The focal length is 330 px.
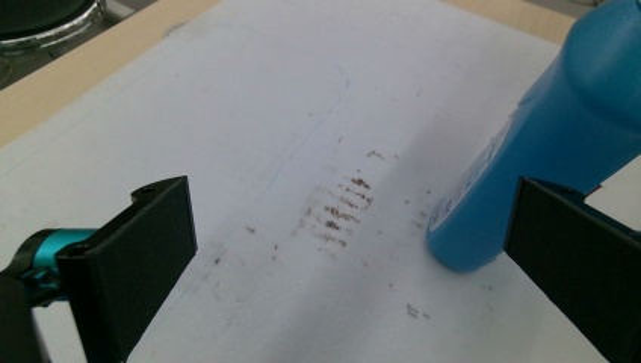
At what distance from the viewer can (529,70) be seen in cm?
36.6

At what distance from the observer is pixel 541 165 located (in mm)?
144

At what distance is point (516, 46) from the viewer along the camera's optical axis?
1.275 ft

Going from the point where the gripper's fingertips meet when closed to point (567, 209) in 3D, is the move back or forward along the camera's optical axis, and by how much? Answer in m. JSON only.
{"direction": "back", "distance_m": 0.034}

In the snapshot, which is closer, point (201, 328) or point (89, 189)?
point (201, 328)

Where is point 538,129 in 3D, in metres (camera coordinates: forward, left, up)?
(0.138, -0.093, 0.022)

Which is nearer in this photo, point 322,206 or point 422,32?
point 322,206

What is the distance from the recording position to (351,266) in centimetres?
23.4

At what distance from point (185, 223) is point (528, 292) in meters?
0.241

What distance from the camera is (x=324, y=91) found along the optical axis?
32.9 cm

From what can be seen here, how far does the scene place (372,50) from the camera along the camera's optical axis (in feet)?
1.205

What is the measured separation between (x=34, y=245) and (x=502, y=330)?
0.249 metres

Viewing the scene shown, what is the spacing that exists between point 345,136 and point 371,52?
12.9 cm

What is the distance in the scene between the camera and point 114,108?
0.301 meters

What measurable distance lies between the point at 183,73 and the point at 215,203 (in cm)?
15.9

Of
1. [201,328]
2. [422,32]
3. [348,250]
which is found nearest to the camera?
[201,328]

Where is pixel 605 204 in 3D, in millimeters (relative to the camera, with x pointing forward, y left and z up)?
(275, -240, -20)

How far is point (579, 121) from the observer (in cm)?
12.4

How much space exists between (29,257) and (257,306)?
0.163 metres

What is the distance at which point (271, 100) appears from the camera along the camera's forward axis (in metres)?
0.318

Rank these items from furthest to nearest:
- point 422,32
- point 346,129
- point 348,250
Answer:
point 422,32, point 346,129, point 348,250

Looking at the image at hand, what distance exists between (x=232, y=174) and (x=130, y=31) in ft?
0.783

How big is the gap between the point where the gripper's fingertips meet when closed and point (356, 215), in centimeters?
14.8

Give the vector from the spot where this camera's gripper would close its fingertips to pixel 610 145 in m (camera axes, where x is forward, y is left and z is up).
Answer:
(0.012, -0.100, 0.015)

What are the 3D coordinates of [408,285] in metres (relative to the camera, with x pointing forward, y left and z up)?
(0.229, -0.062, -0.073)

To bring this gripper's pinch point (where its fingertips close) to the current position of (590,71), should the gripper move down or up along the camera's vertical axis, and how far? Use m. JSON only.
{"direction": "up", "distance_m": 0.041}
